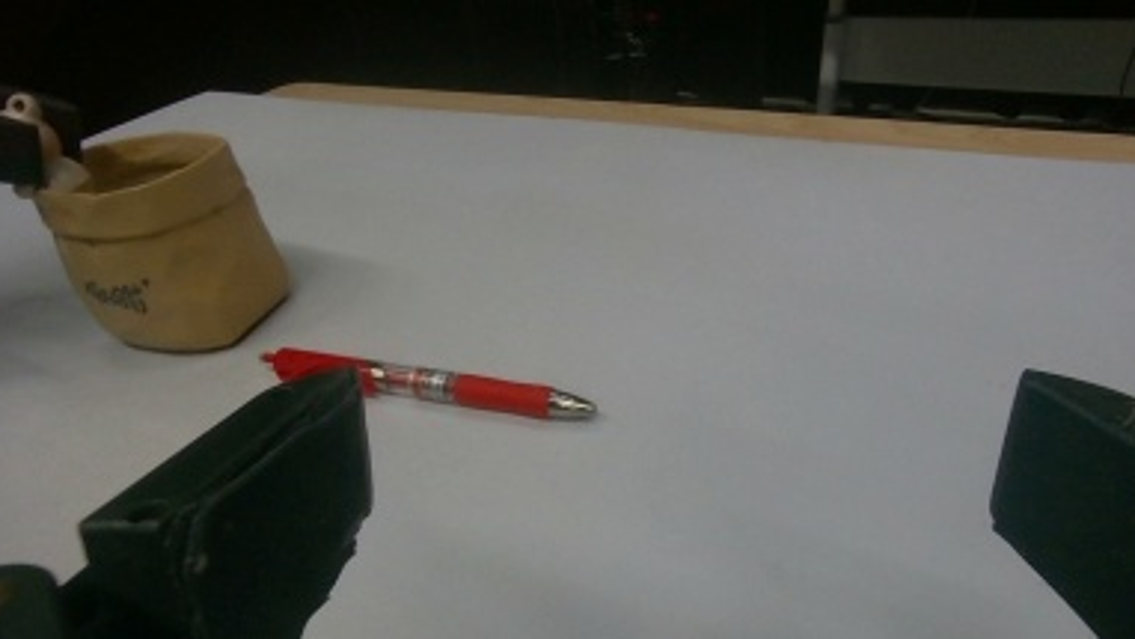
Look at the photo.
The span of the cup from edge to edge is 0.081 m.
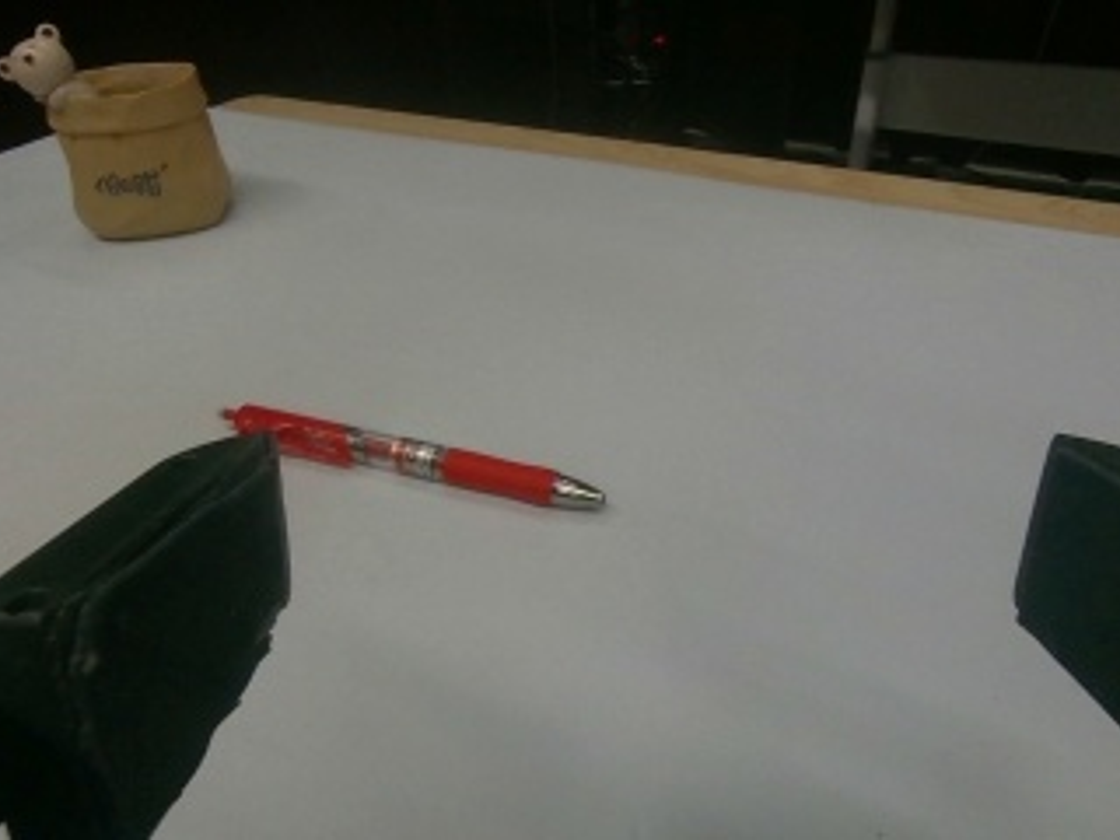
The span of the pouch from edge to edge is 0.074 m.
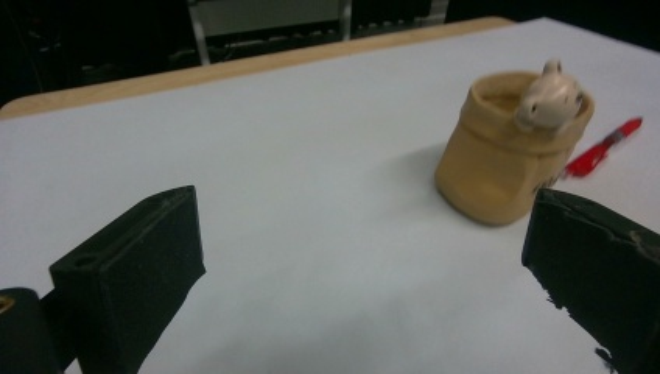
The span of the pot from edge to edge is 0.074 m.
